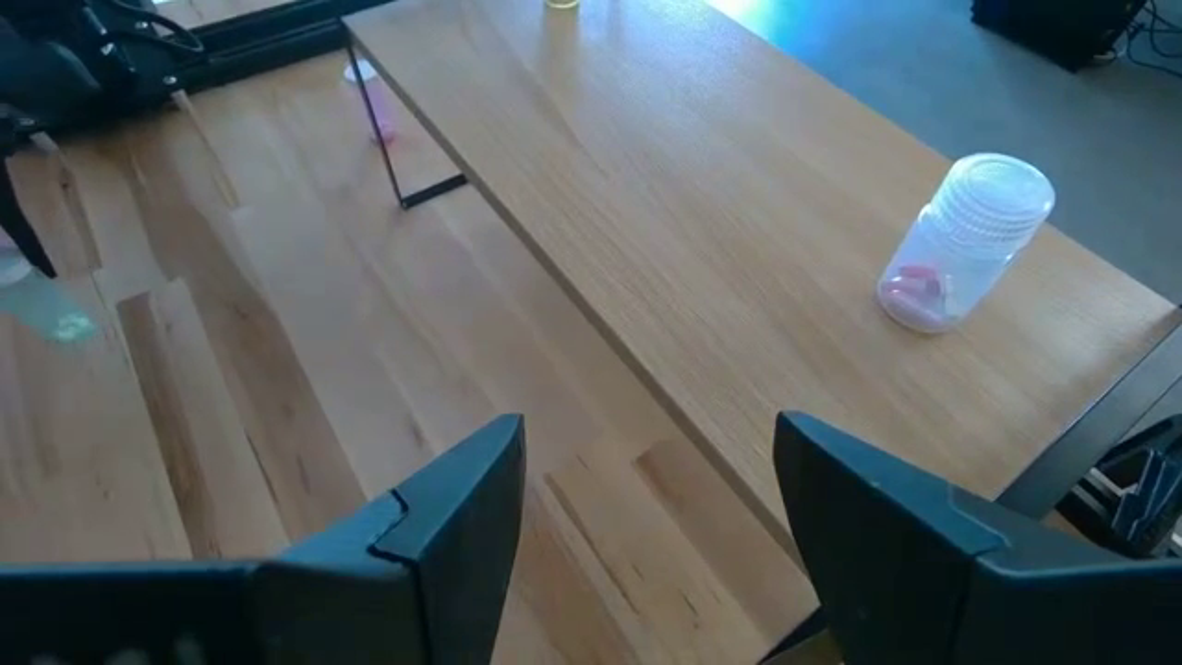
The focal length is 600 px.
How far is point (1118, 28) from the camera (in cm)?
207.9
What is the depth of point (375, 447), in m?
0.351
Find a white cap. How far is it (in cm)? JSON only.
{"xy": [994, 196], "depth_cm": 19.2}
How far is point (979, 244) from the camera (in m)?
0.197
